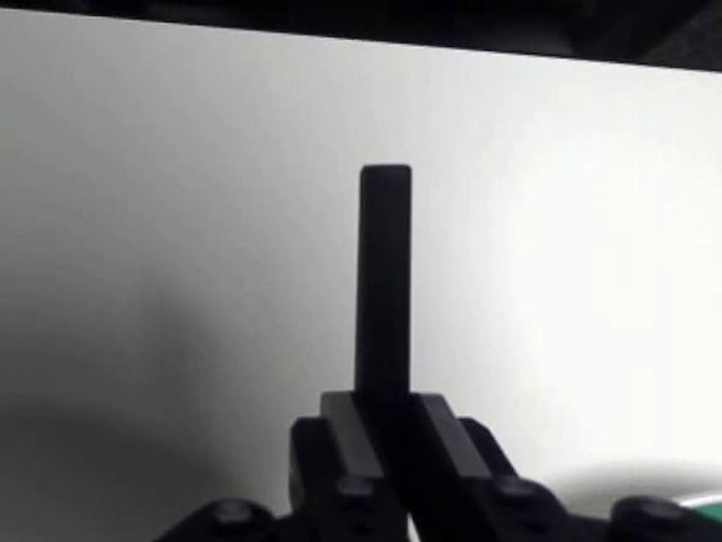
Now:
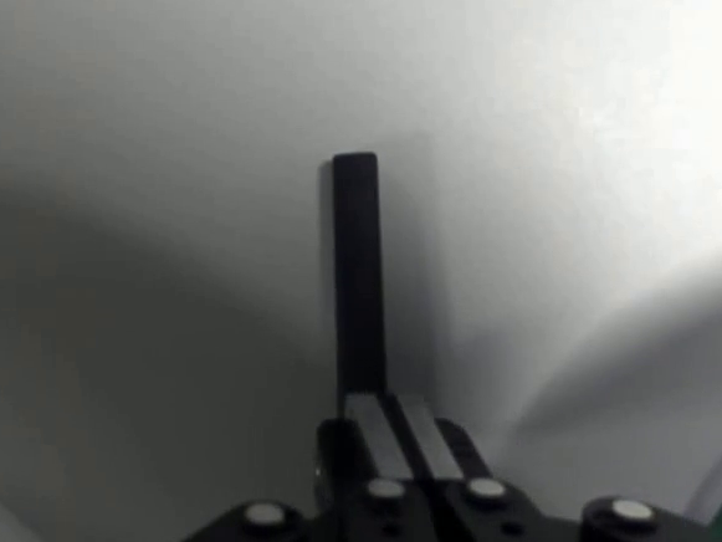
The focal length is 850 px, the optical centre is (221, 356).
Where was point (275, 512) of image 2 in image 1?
on the gripper
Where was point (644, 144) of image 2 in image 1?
[491, 418]
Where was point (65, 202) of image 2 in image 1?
[154, 437]
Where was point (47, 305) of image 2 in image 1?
[141, 498]
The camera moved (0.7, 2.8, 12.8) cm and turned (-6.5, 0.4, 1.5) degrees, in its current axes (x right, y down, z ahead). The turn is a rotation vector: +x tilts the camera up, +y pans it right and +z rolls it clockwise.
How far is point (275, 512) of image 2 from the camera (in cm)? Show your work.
Match in image 1: it moves with the camera, so can't triangulate
Depth ≈ 12.1 cm
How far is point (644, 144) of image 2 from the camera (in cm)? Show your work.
Match in image 1: (491, 418)
Lens distortion: small
With the camera's turn undone = (491, 418) rotated by (6.5, -0.4, -1.5) degrees = (484, 314)
Shift in y = 314 − 144 = 170 px
Pixels from centre = 314 − 356 = -42 px
Depth = (focal length × move down − pixels from centre × move ahead) / shift = (850 × 2.8 − (-42) × 12.8) / 170 = (2380 − (-537.6)) / 170 = 2917.6 / 170 = 17.2 cm
